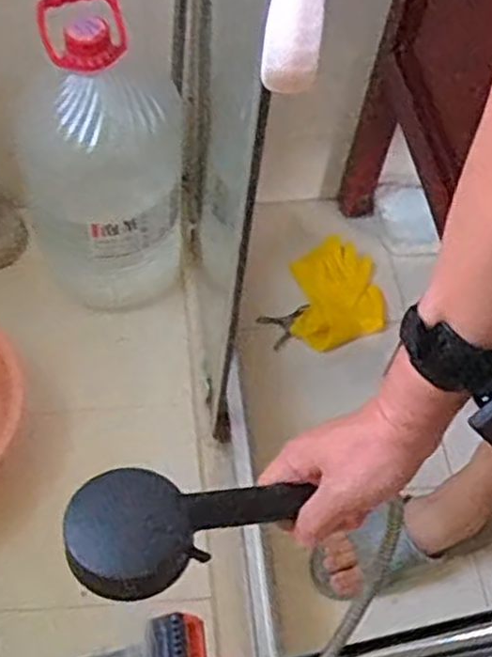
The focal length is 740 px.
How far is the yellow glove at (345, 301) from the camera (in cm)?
128.5
